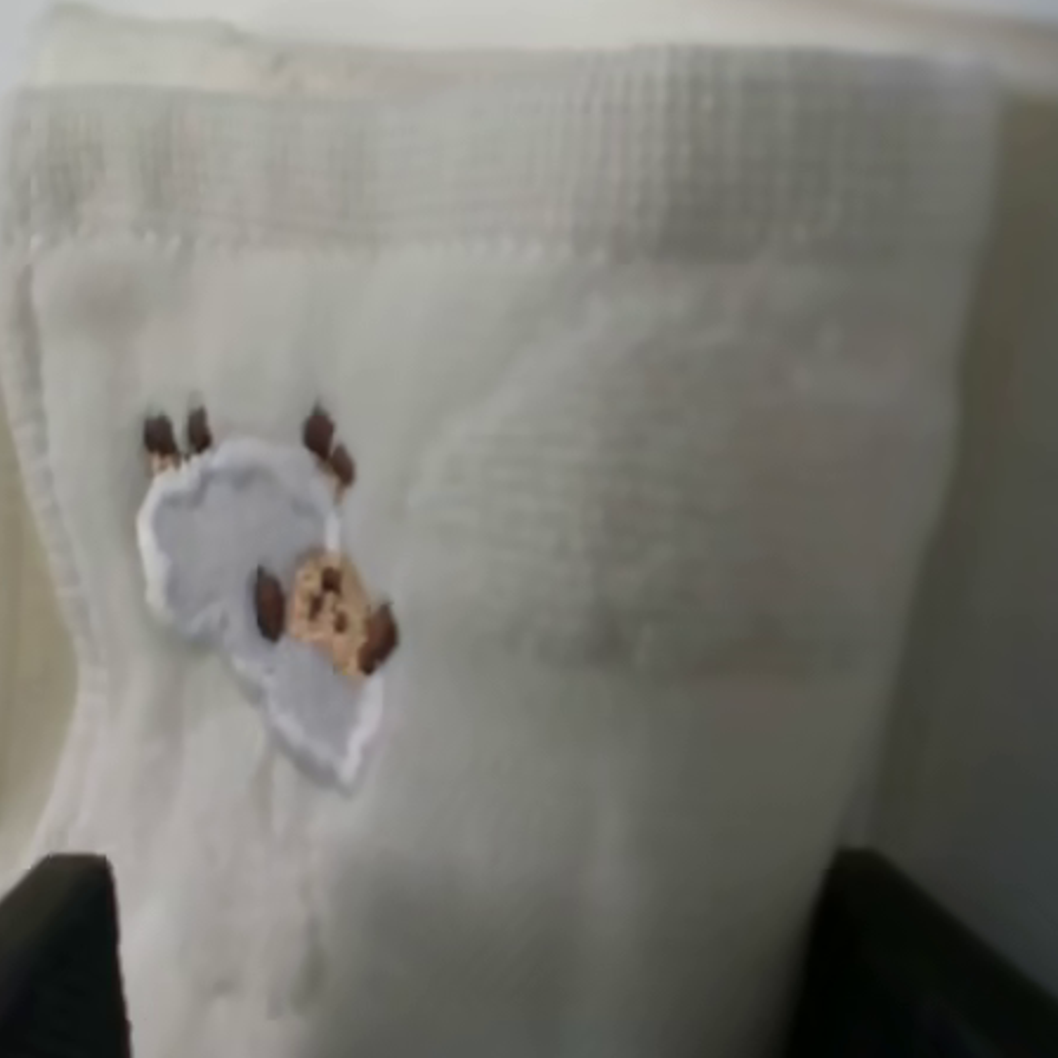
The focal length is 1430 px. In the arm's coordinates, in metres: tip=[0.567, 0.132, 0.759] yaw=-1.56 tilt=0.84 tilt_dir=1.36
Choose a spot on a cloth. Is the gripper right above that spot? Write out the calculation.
Cloth: at (622, 310)
Going straight down, the gripper lands at: (444, 891)
Error right in the picture ≈ 0.012 m
Error up in the picture ≈ 0.049 m
Picture right, in the arm's axes = (cos(yaw), sin(yaw)) = (cos(-1.56), sin(-1.56)) = (0.011, -1.000)
Picture up, in the arm's axes = (-sin(yaw), cos(yaw)) = (1.000, 0.011)
Move = error right * picture right + error up * picture up = 0.012 * (0.011, -1.000) + 0.049 * (1.000, 0.011) = (0.049, -0.011) m
Target = tip + move = (0.567, 0.132) + (0.049, -0.011) = (0.616, 0.121) m
Length of the move = sqrt(0.049^2 + (-0.011)^2) = 0.050 m
Lined up (within 0.02 m)? 0.050 >= 0.02, so no
